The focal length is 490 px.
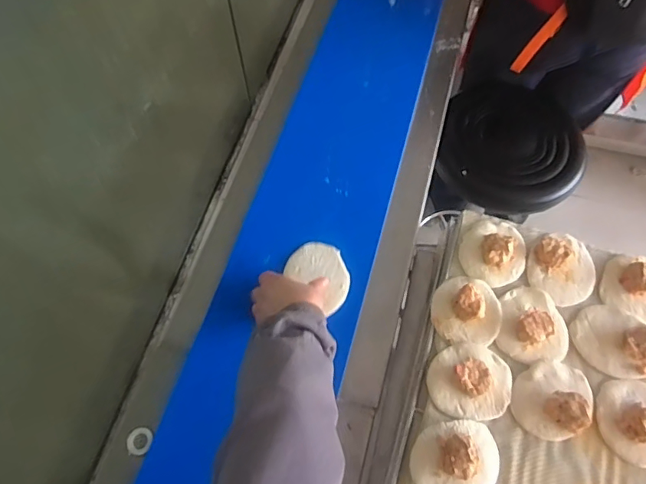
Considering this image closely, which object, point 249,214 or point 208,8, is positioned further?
point 208,8

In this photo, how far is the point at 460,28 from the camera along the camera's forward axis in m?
0.95

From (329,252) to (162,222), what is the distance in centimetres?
68.5

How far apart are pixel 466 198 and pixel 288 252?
0.46m

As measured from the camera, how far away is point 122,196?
1.18 meters

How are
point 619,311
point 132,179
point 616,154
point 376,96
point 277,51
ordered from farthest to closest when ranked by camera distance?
1. point 616,154
2. point 277,51
3. point 132,179
4. point 376,96
5. point 619,311

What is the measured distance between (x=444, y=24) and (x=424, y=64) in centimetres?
14.1

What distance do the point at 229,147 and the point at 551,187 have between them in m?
0.83

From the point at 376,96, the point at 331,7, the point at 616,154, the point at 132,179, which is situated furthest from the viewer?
the point at 616,154

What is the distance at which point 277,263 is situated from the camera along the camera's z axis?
702 millimetres

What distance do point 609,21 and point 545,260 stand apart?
45.7cm

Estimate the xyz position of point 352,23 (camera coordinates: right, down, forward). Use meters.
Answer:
(0.056, -0.415, 0.931)

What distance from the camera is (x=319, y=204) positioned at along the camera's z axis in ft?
2.44

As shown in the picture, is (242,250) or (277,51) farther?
(277,51)

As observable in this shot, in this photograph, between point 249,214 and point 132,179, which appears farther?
point 132,179

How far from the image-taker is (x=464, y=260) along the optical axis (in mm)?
687

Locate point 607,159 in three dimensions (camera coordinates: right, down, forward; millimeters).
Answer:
(1025, -297, 1755)

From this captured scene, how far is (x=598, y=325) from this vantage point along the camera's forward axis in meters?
0.63

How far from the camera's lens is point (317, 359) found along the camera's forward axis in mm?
470

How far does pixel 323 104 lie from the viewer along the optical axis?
2.719 ft

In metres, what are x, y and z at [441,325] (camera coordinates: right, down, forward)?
(0.156, 0.109, 0.642)

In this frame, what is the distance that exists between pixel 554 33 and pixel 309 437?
2.760ft

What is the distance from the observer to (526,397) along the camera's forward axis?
59.2 centimetres
